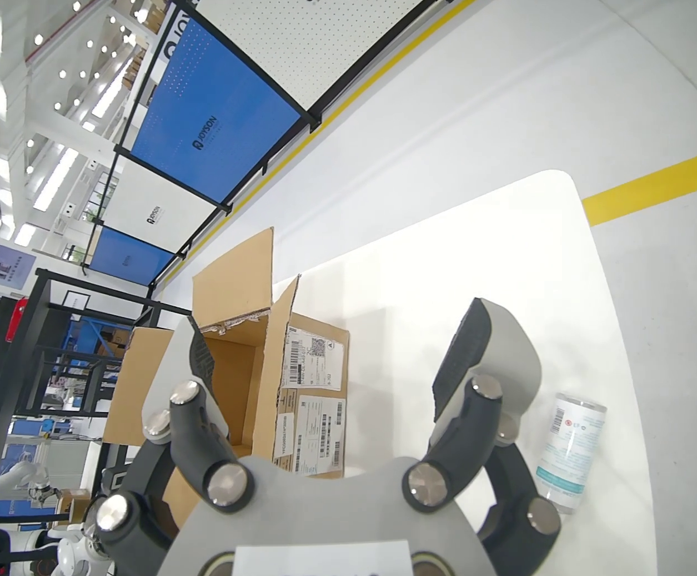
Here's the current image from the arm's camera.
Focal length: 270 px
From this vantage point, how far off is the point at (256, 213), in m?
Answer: Roughly 2.464 m
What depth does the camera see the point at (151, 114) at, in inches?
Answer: Roughly 82.4 in
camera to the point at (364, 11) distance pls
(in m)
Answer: Roughly 1.588 m
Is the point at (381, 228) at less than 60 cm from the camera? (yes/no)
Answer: No
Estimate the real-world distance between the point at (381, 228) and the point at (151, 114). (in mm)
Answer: Roughly 2282 mm
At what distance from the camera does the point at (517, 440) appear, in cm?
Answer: Roughly 26.8 cm
